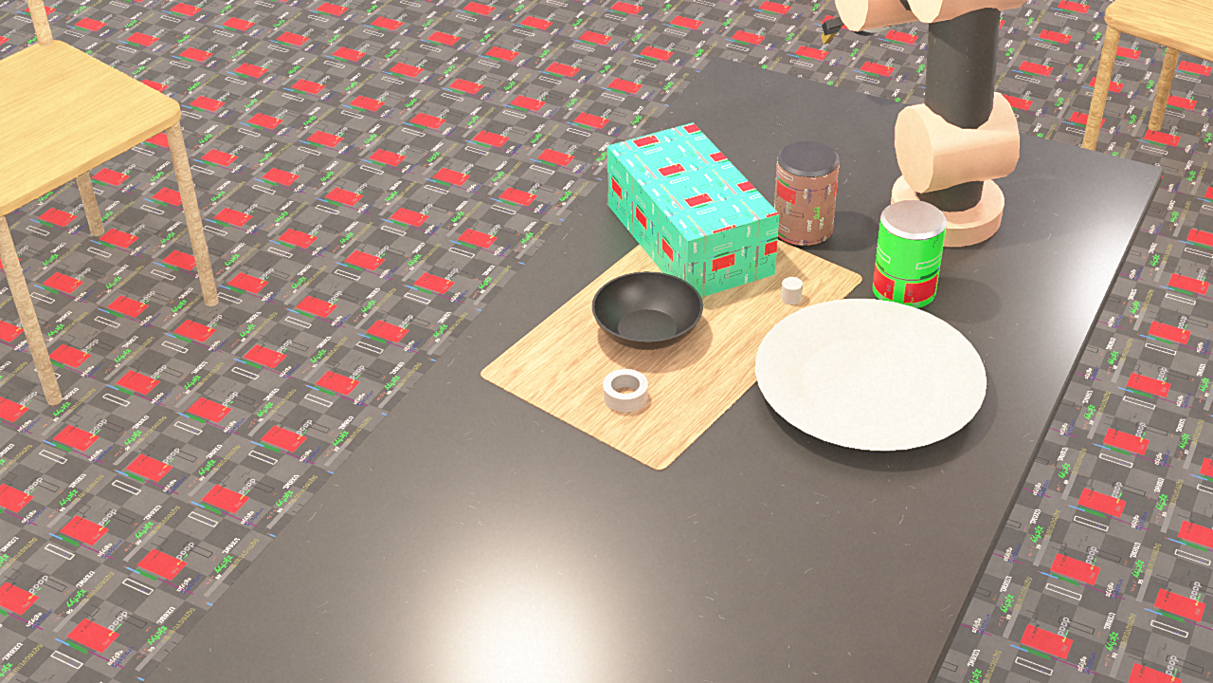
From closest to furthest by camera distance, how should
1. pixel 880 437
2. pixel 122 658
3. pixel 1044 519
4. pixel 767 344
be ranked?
pixel 880 437
pixel 767 344
pixel 122 658
pixel 1044 519

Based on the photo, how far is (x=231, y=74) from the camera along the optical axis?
3.94 meters

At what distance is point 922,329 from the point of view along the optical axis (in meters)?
1.82

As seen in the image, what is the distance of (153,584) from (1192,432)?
186.2cm

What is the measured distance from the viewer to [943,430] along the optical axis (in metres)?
1.69

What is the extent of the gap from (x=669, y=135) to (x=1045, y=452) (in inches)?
48.69

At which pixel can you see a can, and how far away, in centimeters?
[805,193], 190.4 centimeters

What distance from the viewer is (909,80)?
152.37 inches

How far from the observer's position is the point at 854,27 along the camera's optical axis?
191.1 cm

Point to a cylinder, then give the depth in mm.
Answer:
(791, 290), 1860 mm

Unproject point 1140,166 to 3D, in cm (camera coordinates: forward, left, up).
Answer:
(208.4, -69.5, 22.8)

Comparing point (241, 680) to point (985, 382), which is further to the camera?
point (985, 382)

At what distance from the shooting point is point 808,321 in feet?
6.00

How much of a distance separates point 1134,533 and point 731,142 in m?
1.12

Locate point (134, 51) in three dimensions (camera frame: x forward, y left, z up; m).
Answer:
(4.027, 1.188, 0.728)

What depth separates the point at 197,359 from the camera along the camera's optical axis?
3.12 metres

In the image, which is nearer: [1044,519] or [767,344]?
[767,344]

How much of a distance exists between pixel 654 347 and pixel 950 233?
0.42 meters

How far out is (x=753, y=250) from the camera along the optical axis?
187.8cm
